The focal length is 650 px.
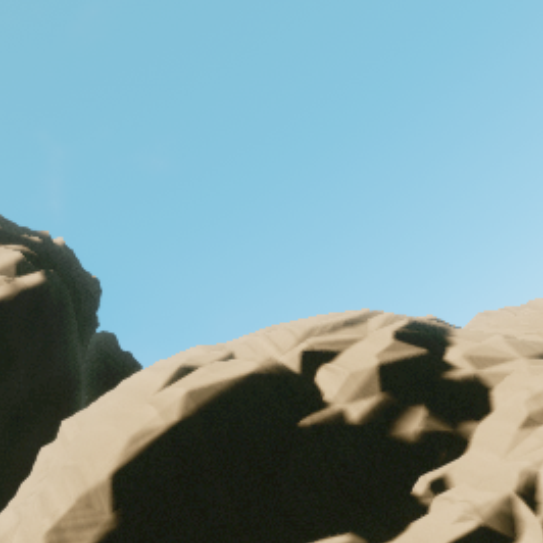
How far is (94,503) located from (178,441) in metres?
2.08

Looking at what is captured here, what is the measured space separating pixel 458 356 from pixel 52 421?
2101cm

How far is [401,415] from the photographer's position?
15.2 metres

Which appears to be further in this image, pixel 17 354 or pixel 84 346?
pixel 84 346

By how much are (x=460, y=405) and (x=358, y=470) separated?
10.3 feet

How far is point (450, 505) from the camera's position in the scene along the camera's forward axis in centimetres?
1263

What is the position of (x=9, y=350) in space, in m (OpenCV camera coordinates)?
(-12.46, 3.83, 29.76)

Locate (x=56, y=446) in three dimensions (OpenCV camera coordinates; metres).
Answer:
(-5.85, 4.78, 16.98)

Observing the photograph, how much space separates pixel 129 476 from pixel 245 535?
250cm

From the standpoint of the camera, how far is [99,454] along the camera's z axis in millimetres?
12589

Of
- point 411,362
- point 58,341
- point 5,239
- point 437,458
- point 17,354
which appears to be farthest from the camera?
point 5,239

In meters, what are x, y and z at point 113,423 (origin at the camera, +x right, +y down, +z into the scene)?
(-3.49, 3.37, 13.86)

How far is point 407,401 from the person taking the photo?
15500 millimetres

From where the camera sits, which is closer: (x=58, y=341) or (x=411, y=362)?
(x=411, y=362)

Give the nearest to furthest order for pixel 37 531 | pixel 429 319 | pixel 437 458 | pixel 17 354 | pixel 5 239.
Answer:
pixel 37 531
pixel 437 458
pixel 429 319
pixel 17 354
pixel 5 239

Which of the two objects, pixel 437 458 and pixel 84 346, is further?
pixel 84 346

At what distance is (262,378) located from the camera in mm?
15541

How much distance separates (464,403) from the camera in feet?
51.6

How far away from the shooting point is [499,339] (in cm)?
1728

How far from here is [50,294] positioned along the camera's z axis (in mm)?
33169

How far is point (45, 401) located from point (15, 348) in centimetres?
297

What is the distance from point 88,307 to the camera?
45.5 meters

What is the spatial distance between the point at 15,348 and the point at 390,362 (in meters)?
20.9
